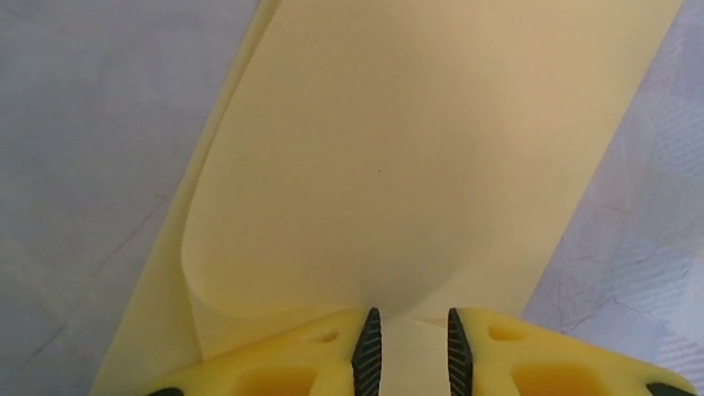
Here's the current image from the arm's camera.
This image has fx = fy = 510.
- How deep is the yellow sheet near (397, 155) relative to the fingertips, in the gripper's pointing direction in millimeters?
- 7 mm
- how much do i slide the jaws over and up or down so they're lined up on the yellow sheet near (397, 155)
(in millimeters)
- left: 2 mm; up: 33 mm
